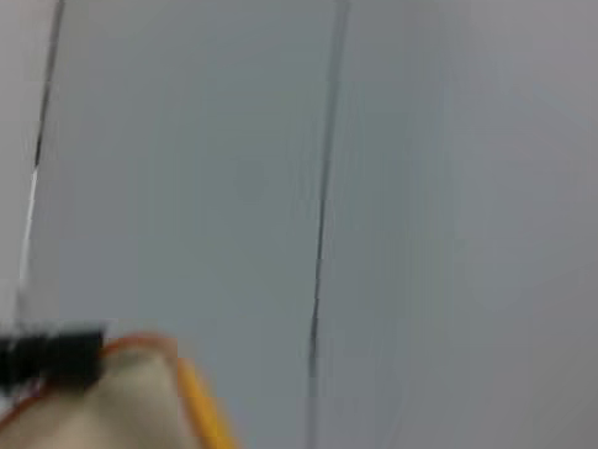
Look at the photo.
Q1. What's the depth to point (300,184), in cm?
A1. 68.4 centimetres

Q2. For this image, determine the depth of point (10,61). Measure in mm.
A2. 856 millimetres

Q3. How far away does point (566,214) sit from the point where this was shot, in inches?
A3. 21.2 inches

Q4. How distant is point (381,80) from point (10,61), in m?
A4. 0.454 metres

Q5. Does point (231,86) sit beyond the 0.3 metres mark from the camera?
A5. yep

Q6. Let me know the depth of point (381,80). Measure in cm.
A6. 64.8 centimetres

